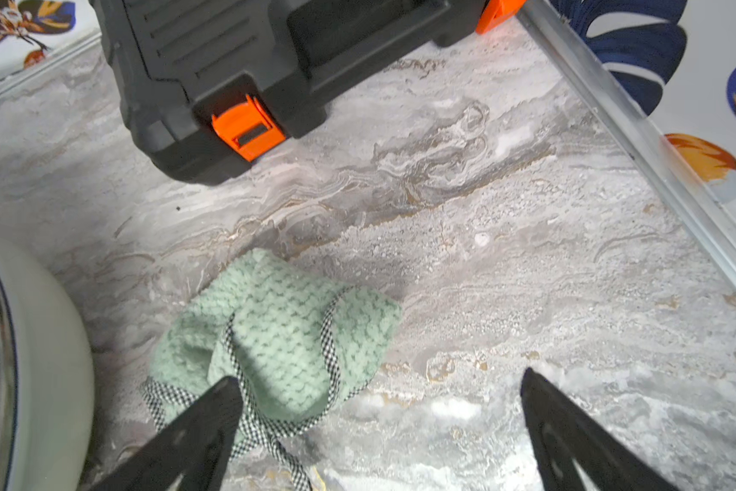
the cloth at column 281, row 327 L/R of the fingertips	left
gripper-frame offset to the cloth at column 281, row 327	6.8 cm left / 4.9 cm down / 7.7 cm forward
